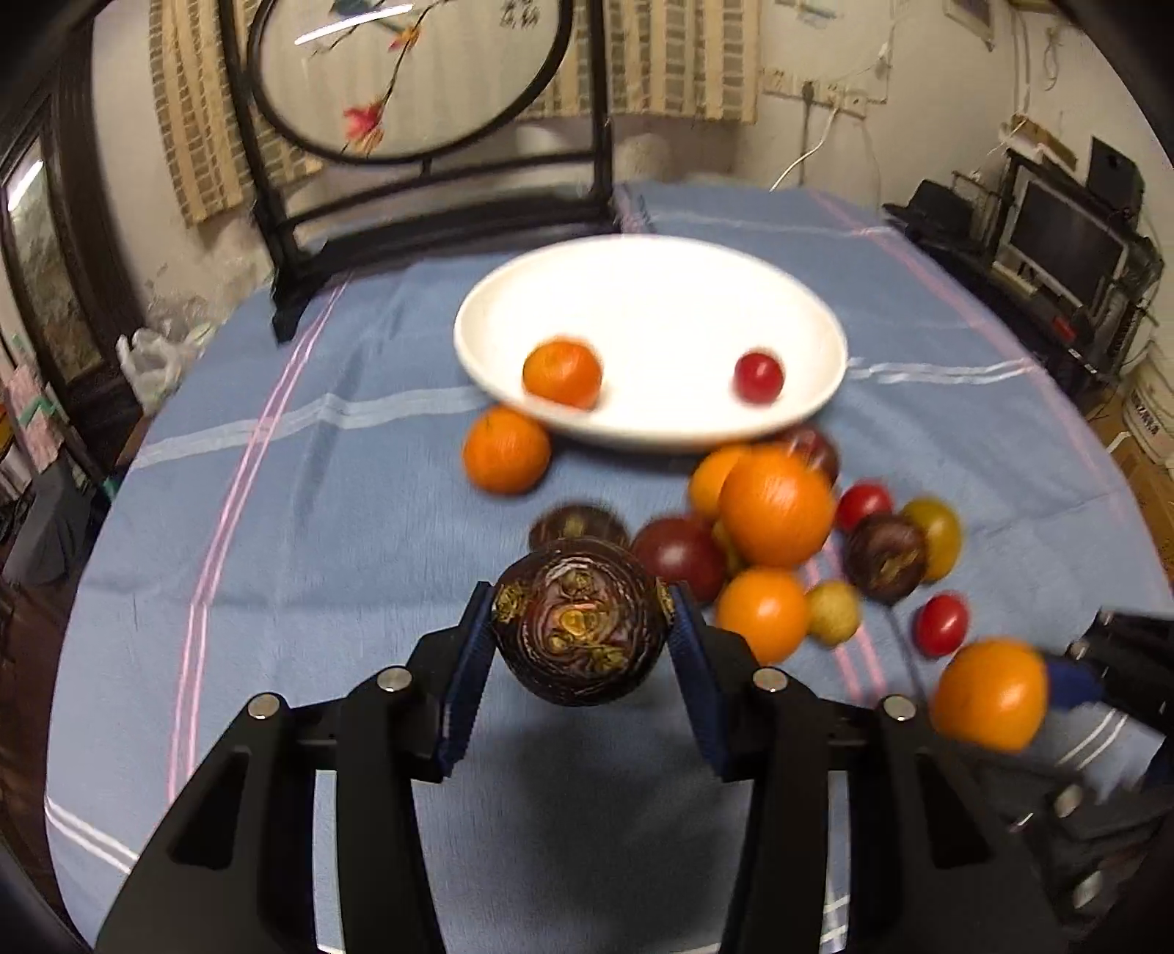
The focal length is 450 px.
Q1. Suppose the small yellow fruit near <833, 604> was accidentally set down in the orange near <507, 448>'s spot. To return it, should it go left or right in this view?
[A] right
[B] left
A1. A

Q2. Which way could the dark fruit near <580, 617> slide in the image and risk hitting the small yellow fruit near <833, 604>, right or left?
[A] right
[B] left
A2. A

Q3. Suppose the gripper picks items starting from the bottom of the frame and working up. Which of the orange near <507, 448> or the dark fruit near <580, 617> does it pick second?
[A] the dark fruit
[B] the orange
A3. B

